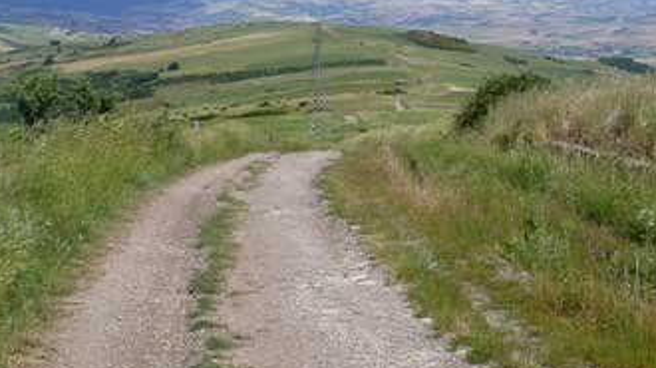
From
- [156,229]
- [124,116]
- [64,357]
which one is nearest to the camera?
[64,357]

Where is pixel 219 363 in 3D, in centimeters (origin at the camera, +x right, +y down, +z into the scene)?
(-100, 161, 885)

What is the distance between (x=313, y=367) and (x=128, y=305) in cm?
328

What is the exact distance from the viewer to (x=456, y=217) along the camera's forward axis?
1471cm

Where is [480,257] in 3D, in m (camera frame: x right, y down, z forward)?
(1.92, 0.92, 12.61)

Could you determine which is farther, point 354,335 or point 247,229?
point 247,229

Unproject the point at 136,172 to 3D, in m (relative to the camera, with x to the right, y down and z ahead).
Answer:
(-4.56, -0.28, 22.50)

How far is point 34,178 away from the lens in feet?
53.9

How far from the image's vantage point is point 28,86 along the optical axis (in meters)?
42.7

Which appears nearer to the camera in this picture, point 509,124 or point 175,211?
point 175,211

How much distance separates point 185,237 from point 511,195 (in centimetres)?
532

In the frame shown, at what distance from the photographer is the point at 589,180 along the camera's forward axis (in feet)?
48.4

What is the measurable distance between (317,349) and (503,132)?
14263mm

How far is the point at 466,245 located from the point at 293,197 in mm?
8747

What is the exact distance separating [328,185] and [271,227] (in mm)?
6066

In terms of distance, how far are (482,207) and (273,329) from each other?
19.2ft

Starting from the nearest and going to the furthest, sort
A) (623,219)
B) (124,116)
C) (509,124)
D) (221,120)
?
(623,219) → (509,124) → (124,116) → (221,120)

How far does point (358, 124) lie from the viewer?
207ft

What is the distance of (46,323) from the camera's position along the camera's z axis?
33.2 ft

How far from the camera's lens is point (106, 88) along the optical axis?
51.5 metres

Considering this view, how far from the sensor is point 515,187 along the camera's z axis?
1635 cm

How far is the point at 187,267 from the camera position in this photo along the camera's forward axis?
13503 millimetres

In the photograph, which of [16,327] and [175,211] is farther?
[175,211]
